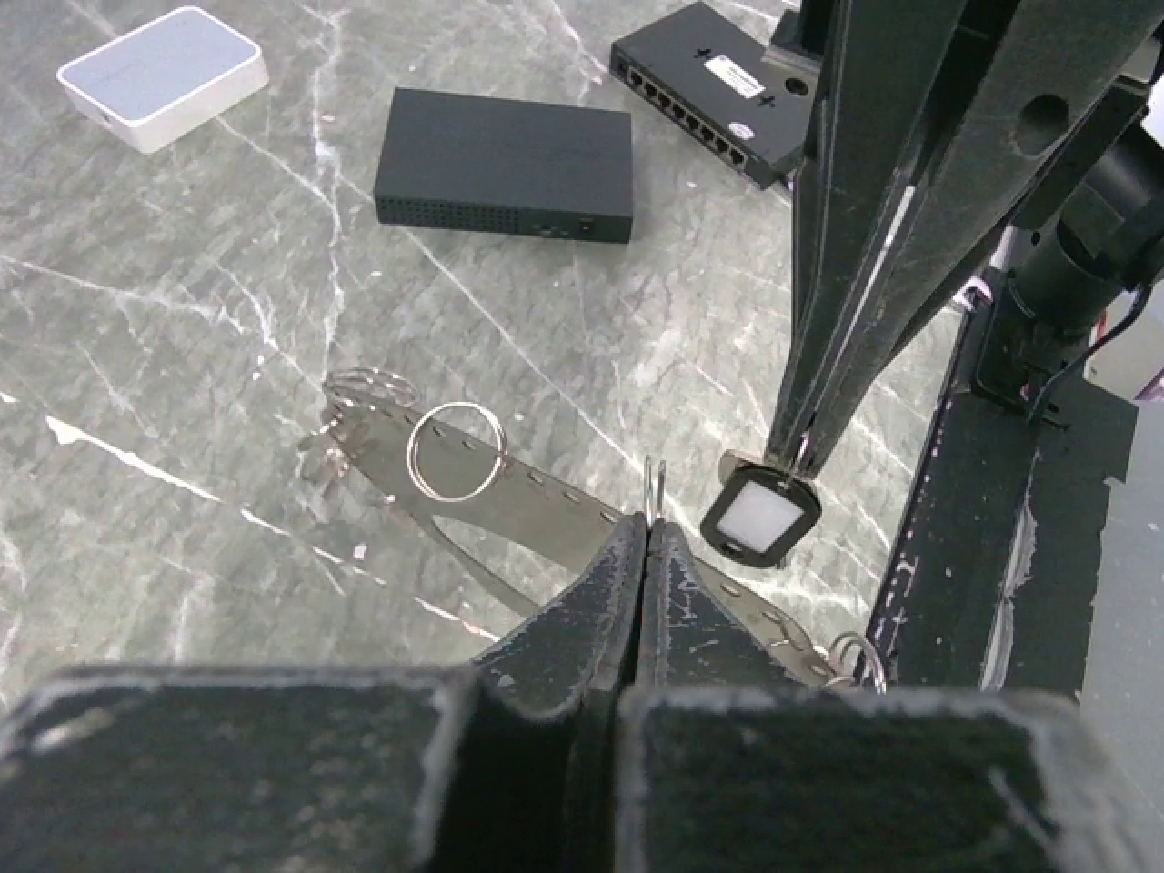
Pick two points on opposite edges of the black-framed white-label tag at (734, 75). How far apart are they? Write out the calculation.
Real size ~ 4.6 cm
Opposite edges: (712, 58), (758, 94)
Size in pixels = sqrt((758 - 712)**2 + (94 - 58)**2) = 58 px
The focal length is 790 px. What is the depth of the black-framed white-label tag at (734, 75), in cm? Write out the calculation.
Distance from the camera = focal length * real size / size in pixels = 790 * 4.6 / 58 = 62.7 cm
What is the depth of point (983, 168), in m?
0.13
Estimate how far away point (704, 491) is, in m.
0.45
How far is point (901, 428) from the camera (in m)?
0.49
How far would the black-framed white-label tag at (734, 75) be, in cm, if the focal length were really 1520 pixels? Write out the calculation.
Distance from the camera = focal length * real size / size in pixels = 1520 * 4.6 / 58 = 120.6 cm
